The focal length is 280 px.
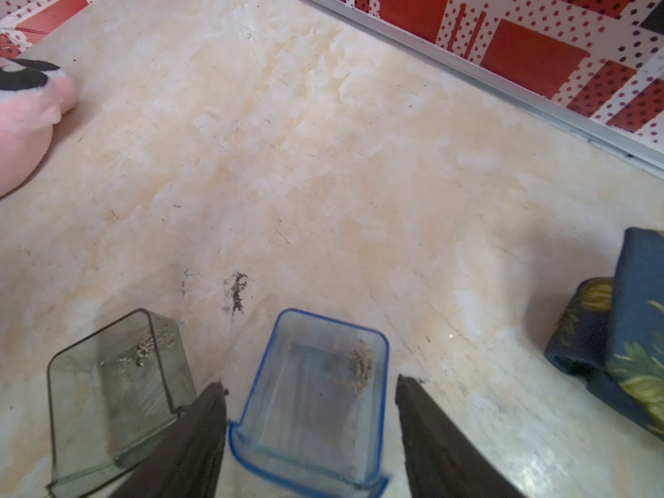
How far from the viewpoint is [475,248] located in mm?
164

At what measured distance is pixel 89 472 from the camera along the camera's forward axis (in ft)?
0.359

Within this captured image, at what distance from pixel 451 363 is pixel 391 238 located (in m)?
0.067

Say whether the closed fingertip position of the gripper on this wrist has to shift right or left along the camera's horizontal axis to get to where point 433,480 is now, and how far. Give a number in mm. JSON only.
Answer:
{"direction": "right", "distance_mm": 33}

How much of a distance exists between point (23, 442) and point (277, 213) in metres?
0.173

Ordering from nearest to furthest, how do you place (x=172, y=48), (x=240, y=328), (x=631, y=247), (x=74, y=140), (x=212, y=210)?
(x=631, y=247), (x=240, y=328), (x=212, y=210), (x=74, y=140), (x=172, y=48)

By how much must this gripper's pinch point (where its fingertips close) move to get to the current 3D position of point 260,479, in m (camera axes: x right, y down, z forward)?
(-0.026, 0.049, 0.031)

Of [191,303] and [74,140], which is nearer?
[191,303]

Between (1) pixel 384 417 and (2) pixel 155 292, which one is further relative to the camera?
(2) pixel 155 292

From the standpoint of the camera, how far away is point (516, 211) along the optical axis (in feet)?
0.561

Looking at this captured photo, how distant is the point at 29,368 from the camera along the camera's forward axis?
0.142 meters

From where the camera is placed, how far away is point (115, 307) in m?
0.153

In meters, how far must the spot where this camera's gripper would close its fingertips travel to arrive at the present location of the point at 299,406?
0.048

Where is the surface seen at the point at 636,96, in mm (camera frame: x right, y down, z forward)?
(222, -104, 222)

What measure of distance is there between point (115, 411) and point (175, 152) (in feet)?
0.502

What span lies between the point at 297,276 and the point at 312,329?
29mm

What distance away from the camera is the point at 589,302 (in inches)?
5.21

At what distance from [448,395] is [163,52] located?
12.29 inches

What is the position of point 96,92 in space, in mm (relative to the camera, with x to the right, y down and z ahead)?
(-195, -120, 212)

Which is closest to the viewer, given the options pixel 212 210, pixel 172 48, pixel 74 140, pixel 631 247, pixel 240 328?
pixel 631 247

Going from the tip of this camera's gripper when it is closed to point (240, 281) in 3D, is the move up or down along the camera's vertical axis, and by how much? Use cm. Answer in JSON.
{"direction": "up", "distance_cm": 3.2}

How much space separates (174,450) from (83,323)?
5.33 inches

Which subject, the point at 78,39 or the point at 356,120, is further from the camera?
the point at 78,39

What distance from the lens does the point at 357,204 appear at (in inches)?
6.86

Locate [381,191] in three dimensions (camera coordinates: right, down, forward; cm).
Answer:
(3.0, -3.4, 17.7)

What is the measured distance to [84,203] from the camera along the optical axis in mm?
177

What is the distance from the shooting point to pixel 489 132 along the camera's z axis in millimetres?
191
